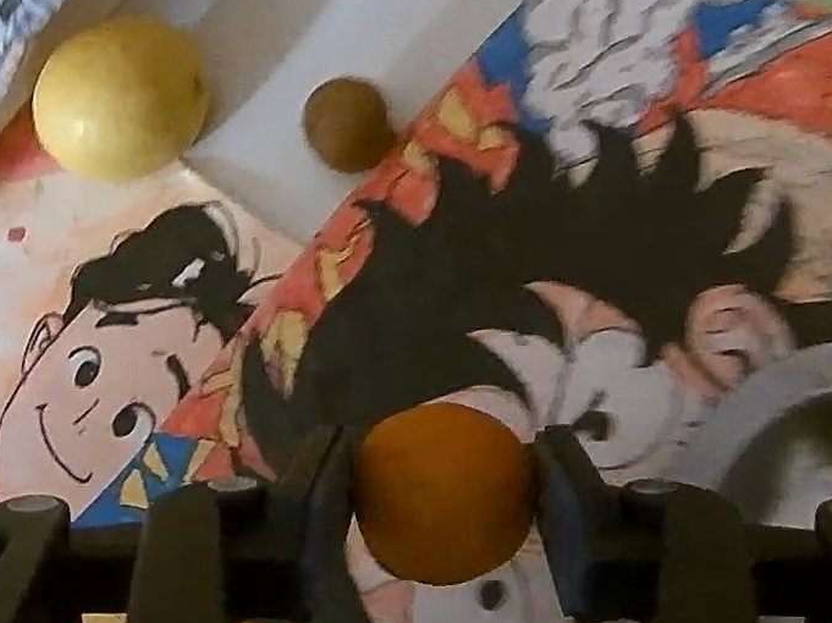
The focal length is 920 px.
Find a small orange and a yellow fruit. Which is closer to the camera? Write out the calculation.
Small orange: at (442, 483), depth ~ 12.4 cm
Yellow fruit: at (124, 97), depth ~ 27.4 cm
Compare the depths: 12.4 < 27.4
Closer: small orange
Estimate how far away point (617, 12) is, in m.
0.256
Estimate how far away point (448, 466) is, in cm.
12.5
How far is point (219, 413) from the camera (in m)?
0.242
